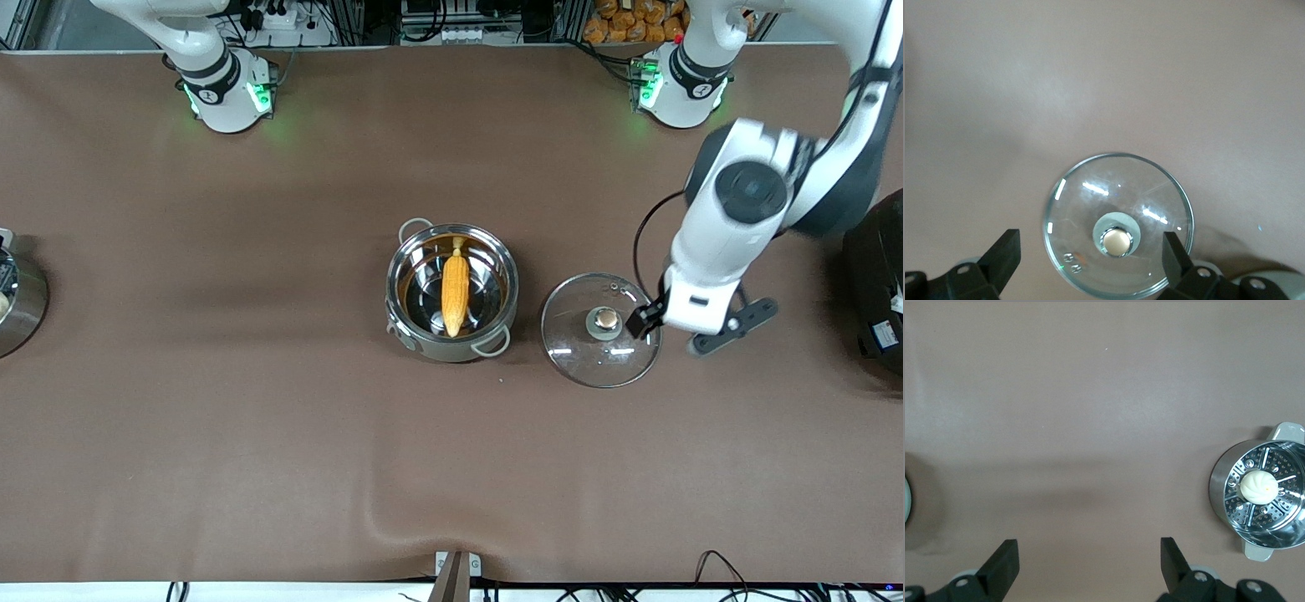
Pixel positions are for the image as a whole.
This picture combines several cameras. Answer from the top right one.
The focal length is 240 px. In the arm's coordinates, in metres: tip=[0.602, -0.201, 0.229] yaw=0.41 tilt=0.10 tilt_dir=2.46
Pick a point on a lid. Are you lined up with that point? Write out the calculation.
Lid: at (1092, 187)
Going straight down, the gripper lands at: (1107, 191)
Gap right in the picture ~ -0.025 m
Gap up in the picture ~ 0.006 m
Picture right, in the arm's axes = (cos(yaw), sin(yaw)) = (cos(0.41), sin(0.41)) = (0.917, 0.399)
Picture up, in the arm's axes = (-sin(yaw), cos(yaw)) = (-0.399, 0.917)
Move = gap right * picture right + gap up * picture up = -0.025 * (0.917, 0.399) + 0.006 * (-0.399, 0.917) = (-0.025, -0.004) m
New position = tip + move = (0.602, -0.201) + (-0.025, -0.004) = (0.577, -0.205) m
Distance to move = sqrt((-0.025)**2 + (-0.004)**2) = 0.025 m
Lined up (within 0.02 m)? 0.025 >= 0.02, so no
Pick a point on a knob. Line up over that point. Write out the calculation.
Knob: at (1117, 242)
Going straight down, the gripper lands at: (1107, 191)
Gap right in the picture ~ 0.015 m
Gap up in the picture ~ -0.061 m
Picture right, in the arm's axes = (cos(yaw), sin(yaw)) = (cos(0.41), sin(0.41)) = (0.917, 0.399)
Picture up, in the arm's axes = (-sin(yaw), cos(yaw)) = (-0.399, 0.917)
Move = gap right * picture right + gap up * picture up = 0.015 * (0.917, 0.399) + (-0.061) * (-0.399, 0.917) = (0.038, -0.050) m
New position = tip + move = (0.602, -0.201) + (0.038, -0.050) = (0.640, -0.251) m
Distance to move = sqrt(0.038**2 + (-0.050)**2) = 0.063 m
Already lined up (within 0.02 m)? 0.063 >= 0.02, so no
